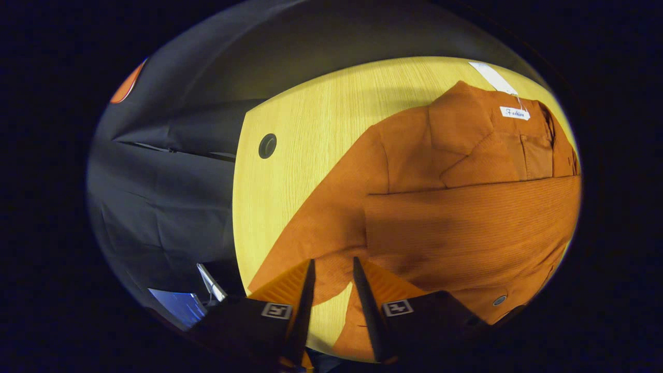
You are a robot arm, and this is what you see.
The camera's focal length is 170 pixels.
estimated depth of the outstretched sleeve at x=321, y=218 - 8.2 in
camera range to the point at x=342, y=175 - 8.0 in
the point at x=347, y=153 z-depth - 8.1 in
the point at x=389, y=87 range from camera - 7.2 in
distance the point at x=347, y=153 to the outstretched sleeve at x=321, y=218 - 4.0 in
